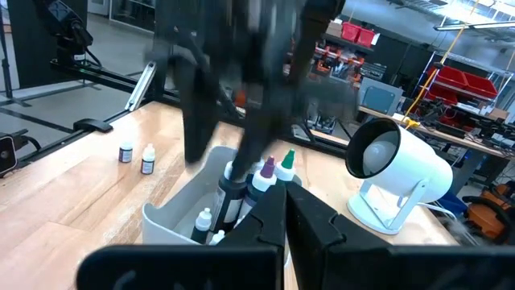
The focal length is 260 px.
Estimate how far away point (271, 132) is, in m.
0.18
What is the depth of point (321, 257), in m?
0.06
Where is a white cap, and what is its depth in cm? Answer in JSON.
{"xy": [203, 222], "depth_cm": 29.8}
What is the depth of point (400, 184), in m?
0.41
